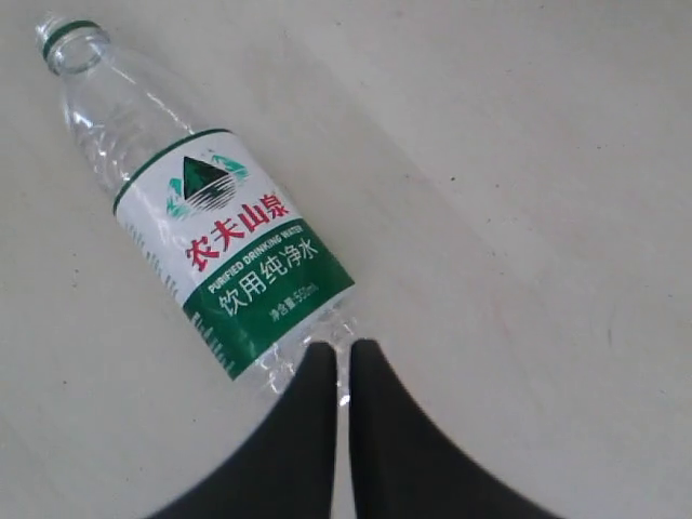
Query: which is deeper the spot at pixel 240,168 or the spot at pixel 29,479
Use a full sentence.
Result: Ranking the spot at pixel 240,168 and the spot at pixel 29,479 by depth, the farther comes out as the spot at pixel 29,479.
